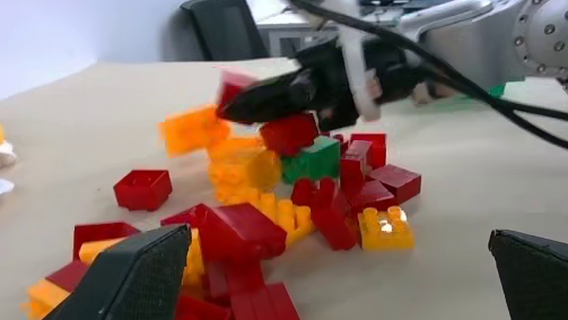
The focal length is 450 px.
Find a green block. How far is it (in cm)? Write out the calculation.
Location: (317, 161)
Edge pixels: (281, 163), (338, 155)
Size in pixels = √((338 − 281)² + (163 − 155)²) = 58 px
Real size ≈ 4.5 cm
Distance = focal length × real size ÷ size in pixels = 450 × 4.5 ÷ 58 = 34.9 cm
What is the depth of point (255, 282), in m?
0.24
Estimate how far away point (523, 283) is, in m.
0.09
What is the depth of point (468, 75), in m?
0.29
